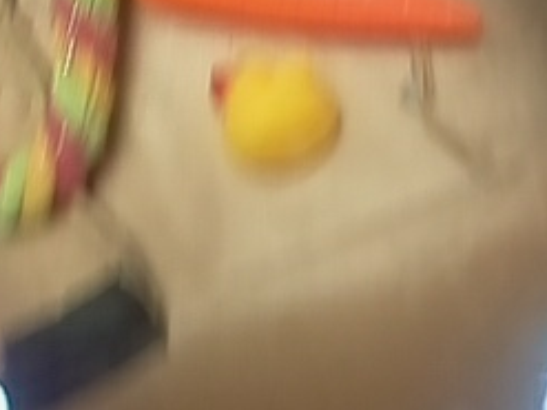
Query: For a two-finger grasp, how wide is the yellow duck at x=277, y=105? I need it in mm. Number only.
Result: 32
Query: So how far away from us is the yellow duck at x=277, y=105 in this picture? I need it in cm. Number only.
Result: 19.6
